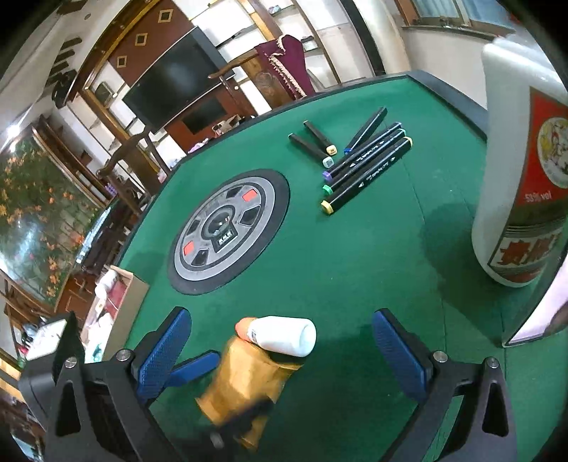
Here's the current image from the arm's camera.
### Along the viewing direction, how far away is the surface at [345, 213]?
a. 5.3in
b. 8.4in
b.

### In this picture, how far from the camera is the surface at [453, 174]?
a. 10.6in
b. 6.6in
b.

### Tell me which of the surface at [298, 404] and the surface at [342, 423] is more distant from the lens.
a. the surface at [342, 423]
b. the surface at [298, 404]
b.

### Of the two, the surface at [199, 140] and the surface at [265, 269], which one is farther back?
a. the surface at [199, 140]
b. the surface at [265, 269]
a.

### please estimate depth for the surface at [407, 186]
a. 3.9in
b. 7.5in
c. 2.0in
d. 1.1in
b.

